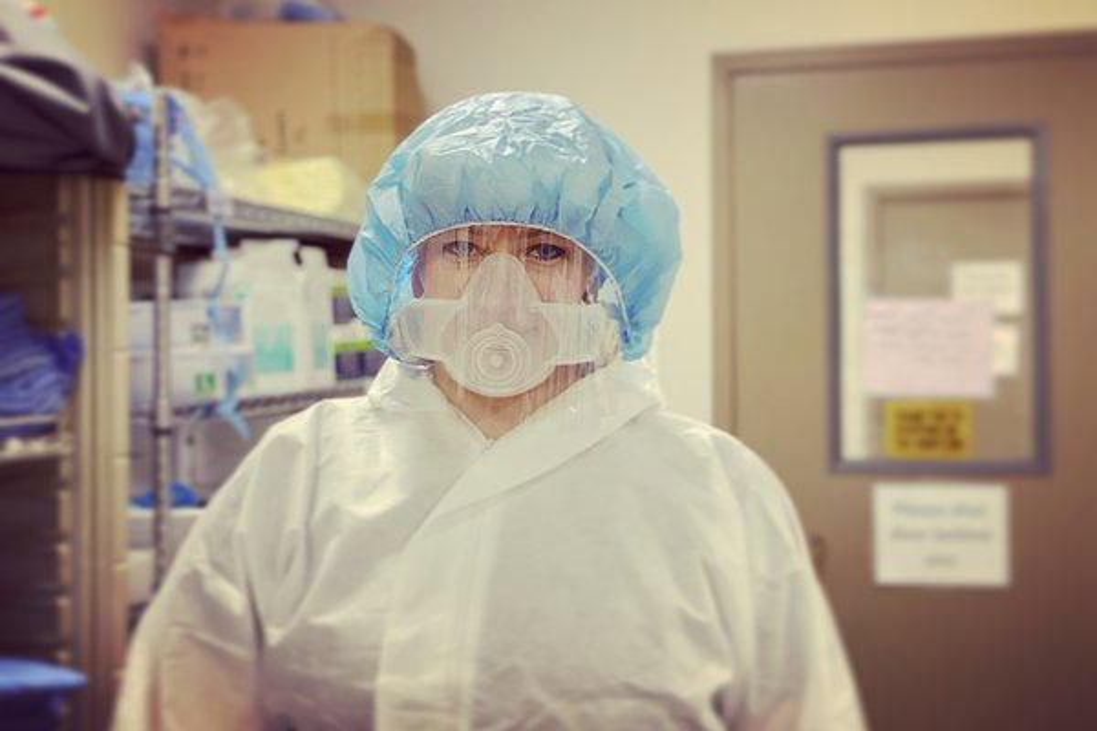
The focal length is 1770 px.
### How far back from the lens is the cardboard box?
A) 142 cm
B) 269 cm
B

